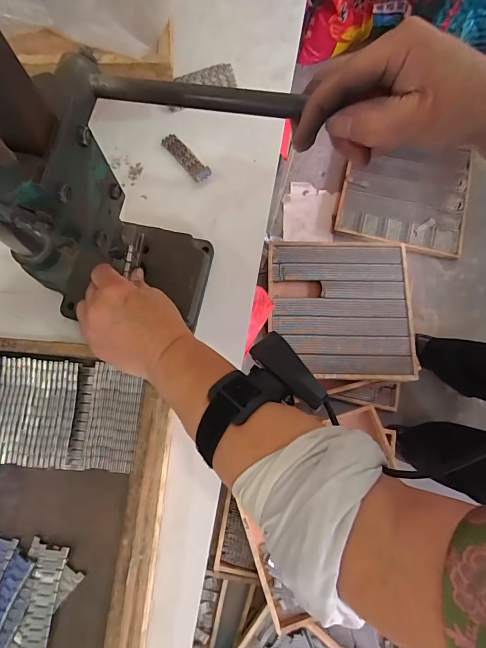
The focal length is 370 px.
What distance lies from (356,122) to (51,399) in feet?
1.066

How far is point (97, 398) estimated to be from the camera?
33.5 cm

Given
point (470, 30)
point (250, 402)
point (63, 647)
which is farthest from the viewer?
point (470, 30)

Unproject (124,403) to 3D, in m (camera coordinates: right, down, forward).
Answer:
(-0.106, 0.072, 0.333)

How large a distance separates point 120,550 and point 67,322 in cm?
22.9

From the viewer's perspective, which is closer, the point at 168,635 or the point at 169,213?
the point at 168,635

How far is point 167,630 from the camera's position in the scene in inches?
13.34

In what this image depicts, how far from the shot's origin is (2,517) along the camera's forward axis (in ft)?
1.082

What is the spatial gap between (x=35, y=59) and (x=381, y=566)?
18.80 inches

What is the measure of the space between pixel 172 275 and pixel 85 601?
30.1 centimetres

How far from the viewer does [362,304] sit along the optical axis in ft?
3.501

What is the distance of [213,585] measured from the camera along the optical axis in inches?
38.54

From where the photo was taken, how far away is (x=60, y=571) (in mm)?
314

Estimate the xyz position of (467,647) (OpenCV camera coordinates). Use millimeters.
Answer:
(94, 135, 155)

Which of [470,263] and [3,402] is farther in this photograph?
[470,263]

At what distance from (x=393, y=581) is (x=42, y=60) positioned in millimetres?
483

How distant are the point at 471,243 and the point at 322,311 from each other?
0.581 m

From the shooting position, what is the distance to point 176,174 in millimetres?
448

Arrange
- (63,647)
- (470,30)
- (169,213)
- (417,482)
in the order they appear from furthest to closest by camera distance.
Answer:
1. (470,30)
2. (417,482)
3. (169,213)
4. (63,647)

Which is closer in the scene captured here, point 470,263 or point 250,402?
point 250,402

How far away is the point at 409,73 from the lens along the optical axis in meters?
0.198

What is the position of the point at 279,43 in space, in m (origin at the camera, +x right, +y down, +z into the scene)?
(0.050, -0.382, 0.505)

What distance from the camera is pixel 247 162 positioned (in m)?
0.453
